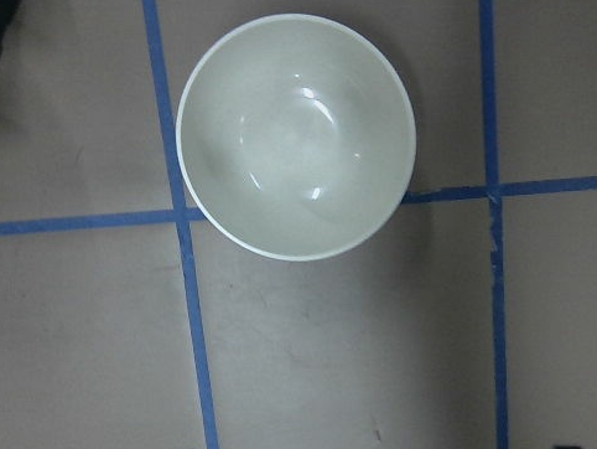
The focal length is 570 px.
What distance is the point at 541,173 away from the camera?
42.9 cm

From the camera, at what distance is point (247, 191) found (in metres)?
0.431

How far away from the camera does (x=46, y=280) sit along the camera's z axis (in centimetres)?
45.9

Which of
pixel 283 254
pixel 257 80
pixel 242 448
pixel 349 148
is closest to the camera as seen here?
pixel 283 254

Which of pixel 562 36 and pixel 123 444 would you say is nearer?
pixel 562 36

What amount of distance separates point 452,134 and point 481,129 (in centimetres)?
2.1

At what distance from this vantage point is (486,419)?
462 millimetres

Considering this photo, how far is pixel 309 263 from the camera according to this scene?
0.450m

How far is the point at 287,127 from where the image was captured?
1.424ft

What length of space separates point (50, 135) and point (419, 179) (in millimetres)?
279

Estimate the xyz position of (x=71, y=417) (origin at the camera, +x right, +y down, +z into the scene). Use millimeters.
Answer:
(-188, 160, 477)

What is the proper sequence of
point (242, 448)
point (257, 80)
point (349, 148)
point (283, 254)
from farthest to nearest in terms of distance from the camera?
point (242, 448)
point (349, 148)
point (257, 80)
point (283, 254)

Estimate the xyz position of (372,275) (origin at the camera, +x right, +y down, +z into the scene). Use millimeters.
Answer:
(58, 41, 449)

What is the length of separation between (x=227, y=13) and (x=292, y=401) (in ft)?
0.996

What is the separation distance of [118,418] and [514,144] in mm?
384

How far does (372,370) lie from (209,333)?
0.135 m

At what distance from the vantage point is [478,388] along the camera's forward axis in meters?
0.459

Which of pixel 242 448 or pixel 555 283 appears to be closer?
pixel 555 283

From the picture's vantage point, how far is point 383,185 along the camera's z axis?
0.398m

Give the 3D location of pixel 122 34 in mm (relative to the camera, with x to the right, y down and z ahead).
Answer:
(-127, -137, 428)

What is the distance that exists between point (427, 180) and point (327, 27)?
13.8 cm

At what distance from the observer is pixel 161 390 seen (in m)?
0.470

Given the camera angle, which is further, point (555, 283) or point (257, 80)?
point (555, 283)
